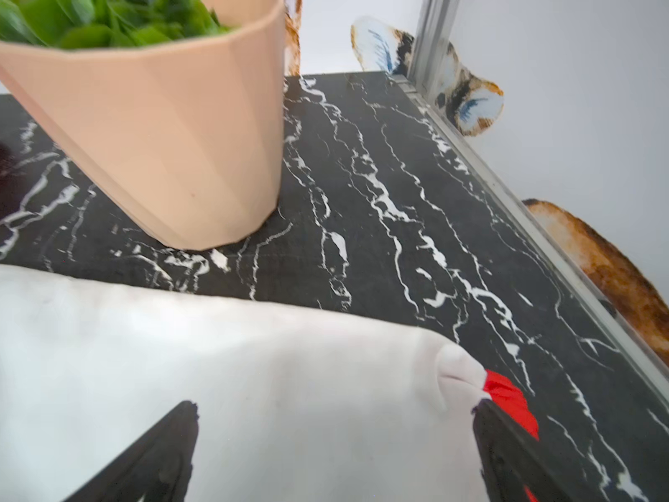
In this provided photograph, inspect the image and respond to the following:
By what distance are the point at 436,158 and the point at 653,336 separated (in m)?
0.222

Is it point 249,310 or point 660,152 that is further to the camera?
point 660,152

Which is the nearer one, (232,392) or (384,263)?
(232,392)

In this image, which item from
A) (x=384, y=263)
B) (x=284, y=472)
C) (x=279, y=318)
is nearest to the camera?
(x=284, y=472)

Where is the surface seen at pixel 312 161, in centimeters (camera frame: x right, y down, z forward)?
(-2.2, -8.1, 27.2)

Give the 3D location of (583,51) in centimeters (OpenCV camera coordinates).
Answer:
(21.4, -16.0, 24.0)

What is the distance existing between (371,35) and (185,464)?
0.456 metres

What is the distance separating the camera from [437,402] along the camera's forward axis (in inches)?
5.41

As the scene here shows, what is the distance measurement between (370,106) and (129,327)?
318 millimetres

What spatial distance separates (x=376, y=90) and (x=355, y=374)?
34.2cm

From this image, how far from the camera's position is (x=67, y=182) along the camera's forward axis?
9.42 inches

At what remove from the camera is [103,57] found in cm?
9.7

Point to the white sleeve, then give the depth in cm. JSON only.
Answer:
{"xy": [207, 356], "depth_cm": 15.4}

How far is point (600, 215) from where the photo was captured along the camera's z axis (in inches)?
9.73

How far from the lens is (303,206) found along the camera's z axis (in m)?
0.233

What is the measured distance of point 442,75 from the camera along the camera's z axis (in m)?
0.406

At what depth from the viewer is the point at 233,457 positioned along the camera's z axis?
0.128 meters

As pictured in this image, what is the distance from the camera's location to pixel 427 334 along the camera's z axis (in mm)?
156
